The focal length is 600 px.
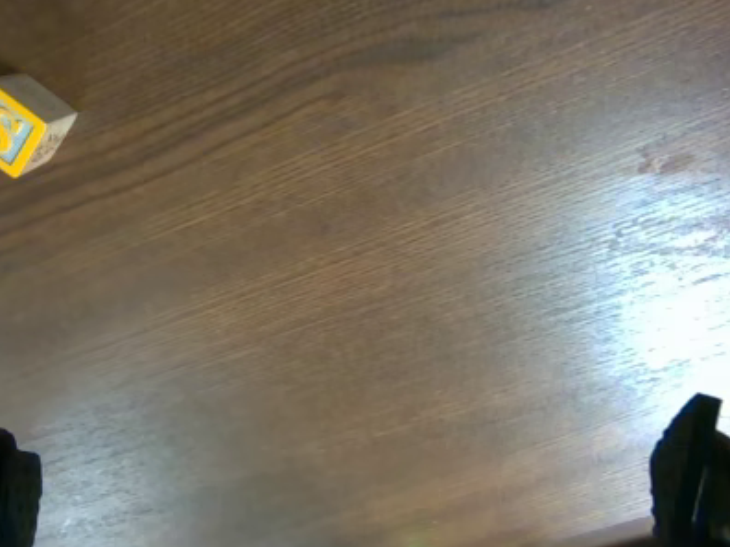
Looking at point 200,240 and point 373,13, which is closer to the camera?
point 373,13

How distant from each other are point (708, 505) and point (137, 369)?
293 millimetres

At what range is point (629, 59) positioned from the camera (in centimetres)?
26.3

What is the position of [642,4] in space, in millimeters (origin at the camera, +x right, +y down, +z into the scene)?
(115, -112, 253)

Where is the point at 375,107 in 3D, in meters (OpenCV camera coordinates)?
(0.004, -0.075, 0.268)

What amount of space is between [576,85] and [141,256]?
220 millimetres

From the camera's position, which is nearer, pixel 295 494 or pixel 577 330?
pixel 577 330

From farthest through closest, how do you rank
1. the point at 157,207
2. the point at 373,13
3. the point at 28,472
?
the point at 157,207 > the point at 373,13 > the point at 28,472

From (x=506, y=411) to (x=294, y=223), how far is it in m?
0.157

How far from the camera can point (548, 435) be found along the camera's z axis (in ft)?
1.130

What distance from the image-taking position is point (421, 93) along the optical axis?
0.266 metres

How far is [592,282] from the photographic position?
306 millimetres

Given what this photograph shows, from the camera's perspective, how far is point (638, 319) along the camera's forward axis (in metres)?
0.315

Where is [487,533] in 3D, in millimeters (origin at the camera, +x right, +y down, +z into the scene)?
(73, 157, 374)

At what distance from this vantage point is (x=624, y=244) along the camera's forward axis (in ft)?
0.977

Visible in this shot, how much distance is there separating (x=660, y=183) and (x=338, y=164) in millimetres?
149

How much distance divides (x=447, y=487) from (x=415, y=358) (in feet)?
0.296

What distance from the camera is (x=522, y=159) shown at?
0.917 ft

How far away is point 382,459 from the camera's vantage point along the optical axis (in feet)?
1.147

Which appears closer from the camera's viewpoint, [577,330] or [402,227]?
[402,227]

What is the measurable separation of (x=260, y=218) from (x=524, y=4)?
0.150 metres

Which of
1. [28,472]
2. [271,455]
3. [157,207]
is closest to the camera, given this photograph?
[28,472]

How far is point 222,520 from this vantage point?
36.8 centimetres
